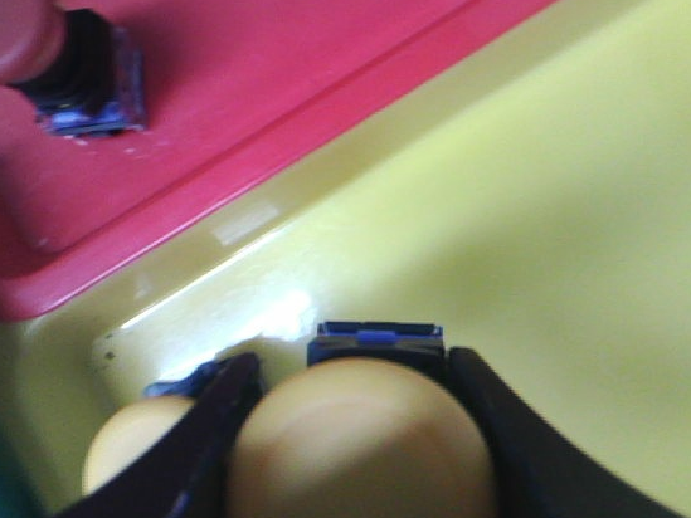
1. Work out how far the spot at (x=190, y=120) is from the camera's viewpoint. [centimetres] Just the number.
24.2
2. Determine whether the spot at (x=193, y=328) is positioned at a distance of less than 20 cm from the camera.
Nope.
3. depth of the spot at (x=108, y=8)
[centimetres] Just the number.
24.5
